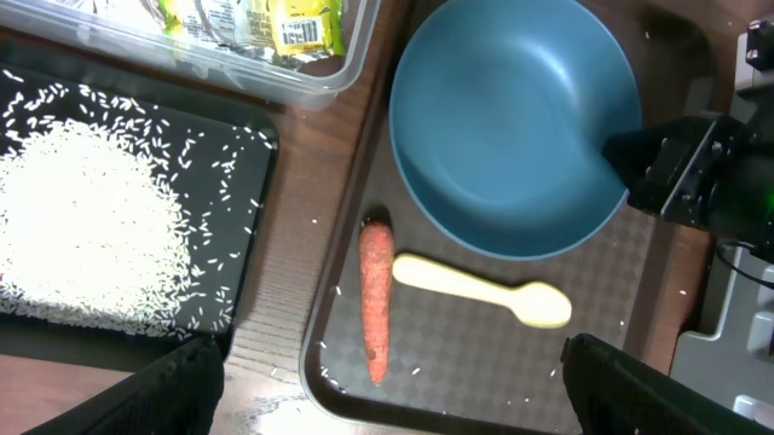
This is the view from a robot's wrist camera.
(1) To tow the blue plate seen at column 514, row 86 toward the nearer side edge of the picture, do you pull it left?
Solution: no
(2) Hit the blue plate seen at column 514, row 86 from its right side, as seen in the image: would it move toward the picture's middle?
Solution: yes
